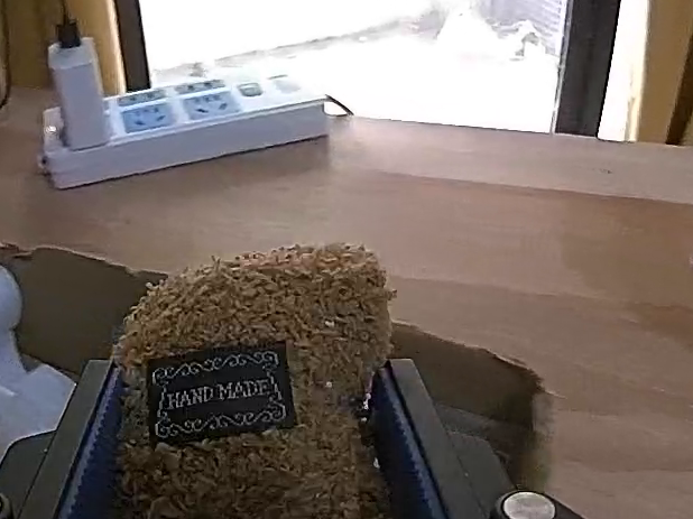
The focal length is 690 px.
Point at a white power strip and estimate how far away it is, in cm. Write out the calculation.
Position in the image: (160, 127)
Edges: (42, 151), (321, 95)
Apparent size = √((321 − 42)² + (151 − 95)²) = 285 px
Real size ≈ 19.0 cm
Depth = focal length × real size / apparent size = 690 × 19.0 / 285 = 46.0 cm
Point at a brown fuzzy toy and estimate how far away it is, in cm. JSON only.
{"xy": [279, 517], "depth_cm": 9.7}
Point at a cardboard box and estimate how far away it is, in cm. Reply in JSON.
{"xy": [74, 299], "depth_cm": 27.4}
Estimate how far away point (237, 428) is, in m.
0.106
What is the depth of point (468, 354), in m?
0.211
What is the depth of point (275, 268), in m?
0.130
